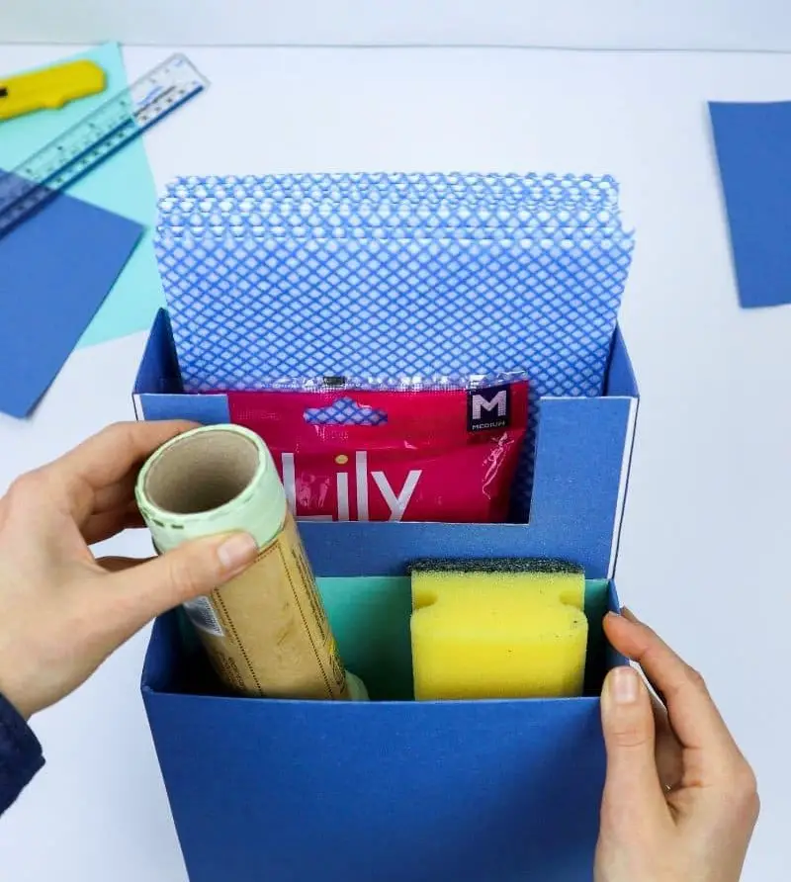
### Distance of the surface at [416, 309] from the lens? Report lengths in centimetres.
55.4

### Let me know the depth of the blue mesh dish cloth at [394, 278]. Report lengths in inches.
21.3

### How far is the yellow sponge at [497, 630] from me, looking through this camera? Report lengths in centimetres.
56.3

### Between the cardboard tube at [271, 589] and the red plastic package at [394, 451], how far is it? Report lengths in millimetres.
97

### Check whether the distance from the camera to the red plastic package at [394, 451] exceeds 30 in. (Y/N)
N

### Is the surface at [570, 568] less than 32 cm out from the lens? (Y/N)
N

